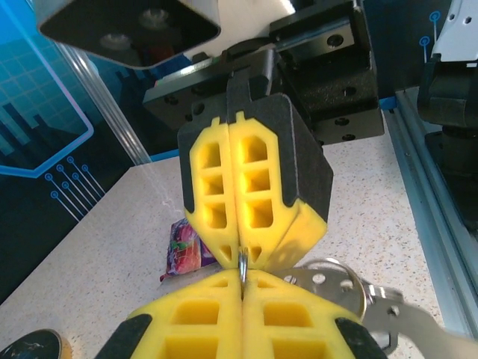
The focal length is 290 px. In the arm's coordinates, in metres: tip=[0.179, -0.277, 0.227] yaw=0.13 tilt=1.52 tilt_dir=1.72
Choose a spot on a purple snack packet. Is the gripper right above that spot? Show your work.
Purple snack packet: pixel (181, 253)
Spot straight below the gripper: below the image
Offset right in the image ≈ -0.164 m
Offset up in the image ≈ 0.242 m
Image right, in the arm's axes = (cos(yaw), sin(yaw)) = (cos(0.13), sin(0.13)) = (0.992, 0.130)
Image up, in the arm's axes = (-sin(yaw), cos(yaw)) = (-0.130, 0.992)
Move = offset right · image right + offset up · image up = -0.164 · (0.992, 0.130) + 0.242 · (-0.130, 0.992) = (-0.194, 0.219) m
Target = tip + move = (0.179, -0.277) + (-0.194, 0.219) = (-0.015, -0.058) m
Length of the move = √((-0.194)² + 0.219²) = 0.293 m
Lined up (within 0.02 m)? 0.293 ≥ 0.02, so no
